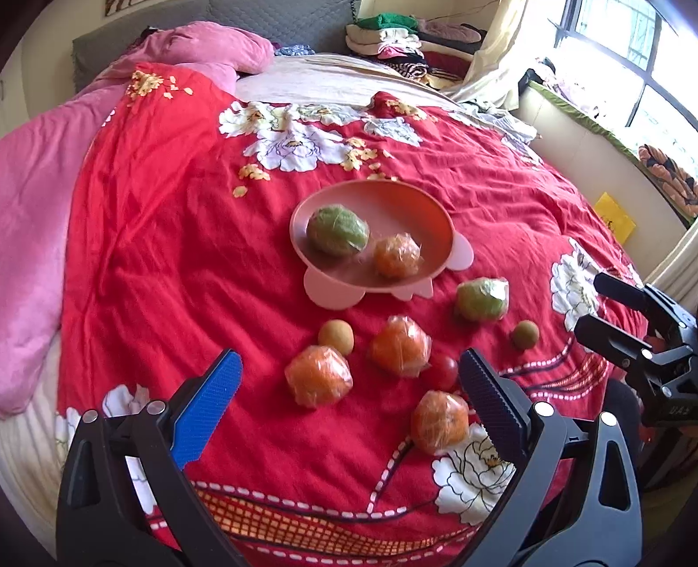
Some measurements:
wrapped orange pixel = (396, 256)
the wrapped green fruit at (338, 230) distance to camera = 21.1 cm
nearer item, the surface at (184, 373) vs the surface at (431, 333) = the surface at (184, 373)
